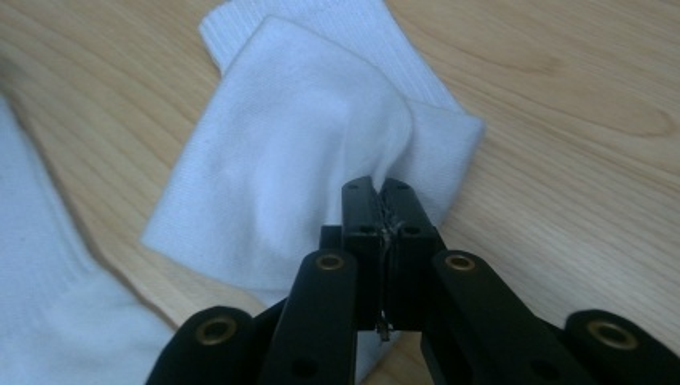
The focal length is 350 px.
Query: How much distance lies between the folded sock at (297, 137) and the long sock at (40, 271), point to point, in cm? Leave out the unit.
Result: 10.0
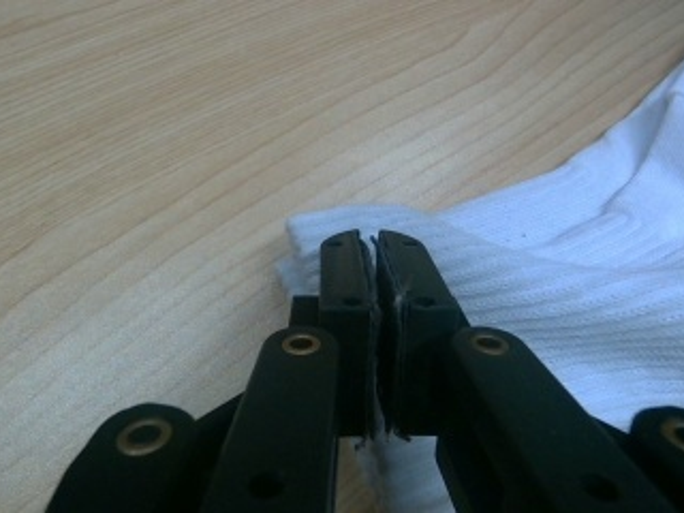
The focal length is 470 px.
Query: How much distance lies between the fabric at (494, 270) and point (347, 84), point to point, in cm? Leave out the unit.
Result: 8.8
